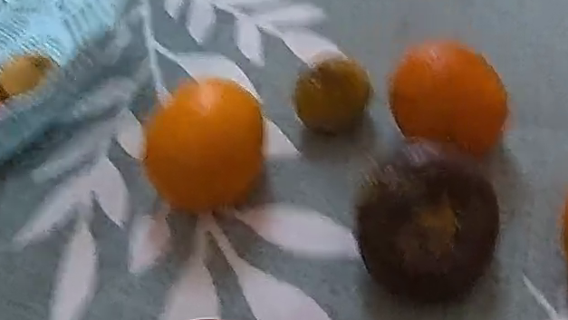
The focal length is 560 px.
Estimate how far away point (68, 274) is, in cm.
18.0
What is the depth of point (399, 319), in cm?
14.5
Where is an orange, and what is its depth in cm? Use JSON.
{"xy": [204, 154], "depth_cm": 16.4}
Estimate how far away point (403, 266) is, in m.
0.14
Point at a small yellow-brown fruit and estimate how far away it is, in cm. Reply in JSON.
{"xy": [334, 89], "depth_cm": 17.9}
